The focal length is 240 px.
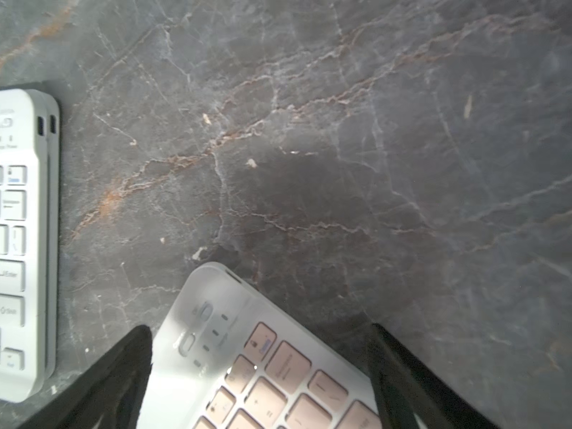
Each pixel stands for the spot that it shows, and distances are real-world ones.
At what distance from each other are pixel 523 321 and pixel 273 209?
0.101 m

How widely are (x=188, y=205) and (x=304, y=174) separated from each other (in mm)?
58

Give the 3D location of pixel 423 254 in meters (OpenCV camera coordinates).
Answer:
(0.054, 0.015, 0.103)

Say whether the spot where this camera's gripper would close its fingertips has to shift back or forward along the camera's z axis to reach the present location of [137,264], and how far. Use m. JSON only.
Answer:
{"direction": "forward", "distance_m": 0.021}

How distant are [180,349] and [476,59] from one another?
0.171 metres

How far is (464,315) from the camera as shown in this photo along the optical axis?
0.102 meters

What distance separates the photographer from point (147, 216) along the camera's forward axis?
116 mm

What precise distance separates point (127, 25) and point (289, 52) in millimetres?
89

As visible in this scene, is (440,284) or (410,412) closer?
(410,412)

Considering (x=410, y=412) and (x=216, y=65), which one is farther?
(x=216, y=65)

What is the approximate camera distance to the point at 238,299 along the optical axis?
0.366 ft

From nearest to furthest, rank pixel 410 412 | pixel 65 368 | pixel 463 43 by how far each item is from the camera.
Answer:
pixel 410 412 < pixel 463 43 < pixel 65 368

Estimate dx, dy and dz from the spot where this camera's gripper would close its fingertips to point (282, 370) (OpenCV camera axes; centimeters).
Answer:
(0.9, 1.7, 1.4)

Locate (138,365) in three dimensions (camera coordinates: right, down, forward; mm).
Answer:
(-54, 51, 83)

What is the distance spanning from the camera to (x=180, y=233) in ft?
0.374

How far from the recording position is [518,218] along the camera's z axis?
0.099m

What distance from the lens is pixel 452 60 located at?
100 millimetres

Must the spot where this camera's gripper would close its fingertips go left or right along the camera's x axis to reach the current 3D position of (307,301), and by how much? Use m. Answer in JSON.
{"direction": "right", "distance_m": 0.020}

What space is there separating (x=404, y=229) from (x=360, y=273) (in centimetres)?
2.4

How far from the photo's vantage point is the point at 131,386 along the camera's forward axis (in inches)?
3.14

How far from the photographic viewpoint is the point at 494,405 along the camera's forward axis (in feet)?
0.333

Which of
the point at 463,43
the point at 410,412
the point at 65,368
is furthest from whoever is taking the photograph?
the point at 65,368

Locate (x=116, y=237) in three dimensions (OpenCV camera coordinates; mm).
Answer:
(-90, 11, 118)

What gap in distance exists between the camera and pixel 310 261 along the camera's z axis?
0.354 feet

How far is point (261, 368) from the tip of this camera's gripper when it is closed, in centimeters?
2.2

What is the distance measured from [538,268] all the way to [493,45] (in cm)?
7.9
